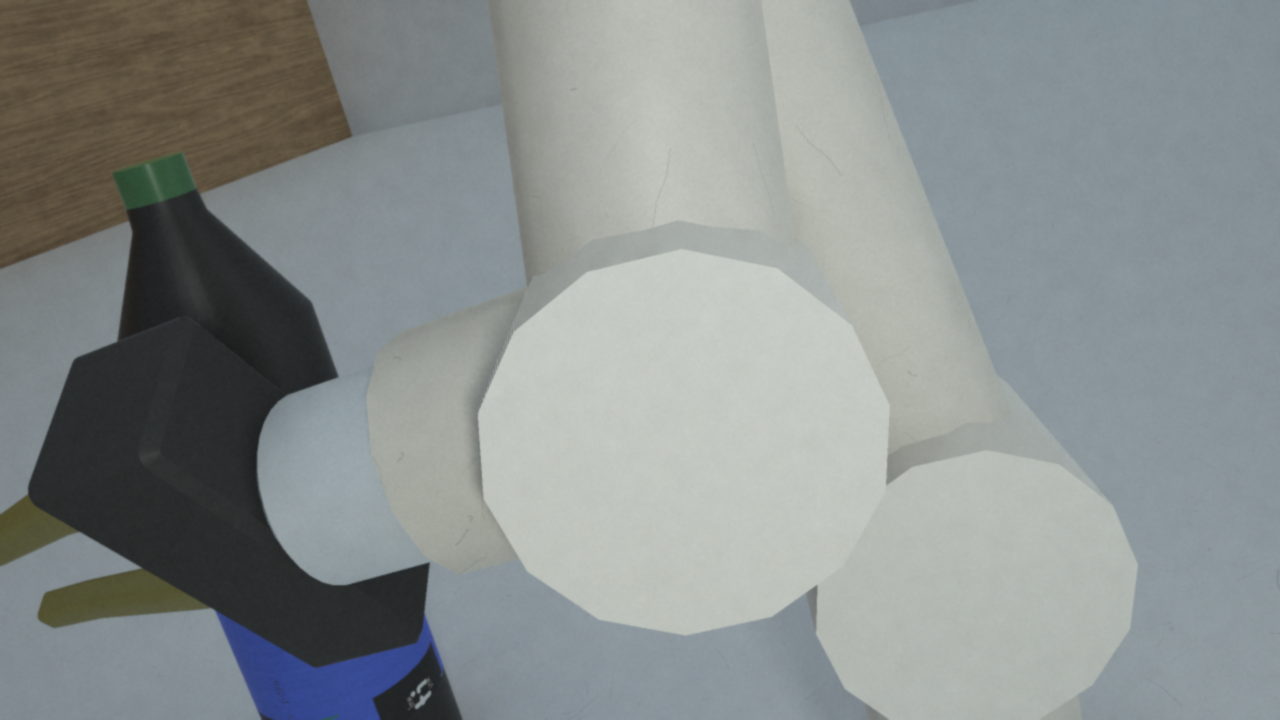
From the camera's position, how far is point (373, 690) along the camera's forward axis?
1.785ft

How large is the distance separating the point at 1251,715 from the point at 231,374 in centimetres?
40.9

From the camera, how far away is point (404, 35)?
421.8 cm

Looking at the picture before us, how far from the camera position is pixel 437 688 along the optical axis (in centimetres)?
57.6

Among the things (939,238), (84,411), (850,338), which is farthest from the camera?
(939,238)

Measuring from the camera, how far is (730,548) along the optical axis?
0.262m

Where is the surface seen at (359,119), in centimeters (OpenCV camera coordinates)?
(-104.8, -89.8, 446.2)

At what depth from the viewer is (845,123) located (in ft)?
1.005

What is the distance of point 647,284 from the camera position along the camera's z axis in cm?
24.3

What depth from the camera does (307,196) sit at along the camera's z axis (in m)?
3.032

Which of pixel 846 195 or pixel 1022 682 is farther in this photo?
pixel 1022 682

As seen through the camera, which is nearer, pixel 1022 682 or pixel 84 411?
pixel 84 411

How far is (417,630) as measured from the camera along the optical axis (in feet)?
1.192

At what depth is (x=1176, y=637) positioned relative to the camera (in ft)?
1.743

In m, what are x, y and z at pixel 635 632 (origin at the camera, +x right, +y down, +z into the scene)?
(-0.002, 0.149, 0.653)

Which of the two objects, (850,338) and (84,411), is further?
(84,411)

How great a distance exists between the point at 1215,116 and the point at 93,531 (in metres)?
1.393

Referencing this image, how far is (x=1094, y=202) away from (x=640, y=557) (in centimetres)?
105.4

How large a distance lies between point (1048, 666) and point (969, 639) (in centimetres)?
2.4

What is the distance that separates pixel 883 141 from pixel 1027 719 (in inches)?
6.63

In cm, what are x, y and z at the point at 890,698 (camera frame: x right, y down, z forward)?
(7.1, 9.6, 33.8)

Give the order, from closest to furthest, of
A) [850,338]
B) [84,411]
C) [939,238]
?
[850,338]
[84,411]
[939,238]

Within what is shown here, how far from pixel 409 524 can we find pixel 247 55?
4.163 metres
